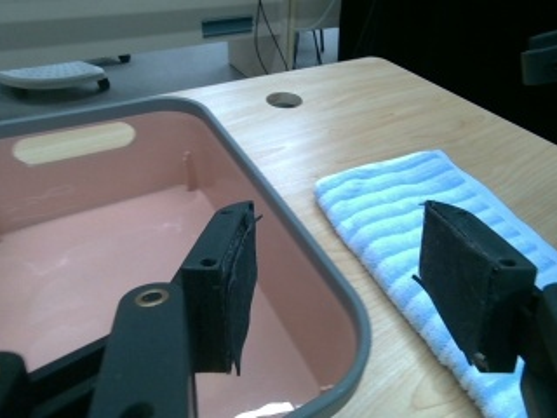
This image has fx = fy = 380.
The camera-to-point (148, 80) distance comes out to 1.90 m.
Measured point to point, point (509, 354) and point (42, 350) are 0.26 m apart.
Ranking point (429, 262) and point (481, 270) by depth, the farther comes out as point (429, 262).
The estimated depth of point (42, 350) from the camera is 0.24 m.
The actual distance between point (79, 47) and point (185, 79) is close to 0.68 m.
